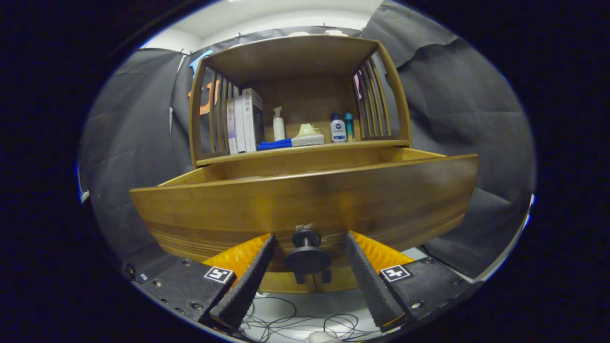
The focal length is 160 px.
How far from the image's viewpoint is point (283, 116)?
2.091 feet

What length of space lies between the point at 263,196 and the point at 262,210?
16 millimetres

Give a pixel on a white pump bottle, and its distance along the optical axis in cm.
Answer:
[278, 124], 60.0 cm

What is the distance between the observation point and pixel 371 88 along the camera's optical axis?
1.384 ft

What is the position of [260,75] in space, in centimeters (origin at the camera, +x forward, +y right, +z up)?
(51.2, -19.4, 46.8)

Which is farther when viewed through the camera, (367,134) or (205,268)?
(367,134)

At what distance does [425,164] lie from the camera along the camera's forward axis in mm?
130

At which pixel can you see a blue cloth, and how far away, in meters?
[274,144], 0.519 meters

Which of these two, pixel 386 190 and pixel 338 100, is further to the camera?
pixel 338 100

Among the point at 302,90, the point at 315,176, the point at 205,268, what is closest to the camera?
the point at 205,268

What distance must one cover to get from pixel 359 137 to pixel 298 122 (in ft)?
0.91

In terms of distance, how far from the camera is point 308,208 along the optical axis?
0.14 meters

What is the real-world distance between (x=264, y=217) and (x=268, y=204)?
1.7 centimetres

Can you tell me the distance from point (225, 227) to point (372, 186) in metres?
0.16

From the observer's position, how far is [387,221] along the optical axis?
0.481 feet

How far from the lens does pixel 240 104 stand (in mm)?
475

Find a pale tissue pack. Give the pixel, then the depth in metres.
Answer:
(307, 139), 0.323 metres

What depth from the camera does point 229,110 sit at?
1.578 feet

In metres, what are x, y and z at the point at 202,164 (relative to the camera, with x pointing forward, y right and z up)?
(0.328, -0.259, 0.023)

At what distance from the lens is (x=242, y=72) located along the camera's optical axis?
0.44m
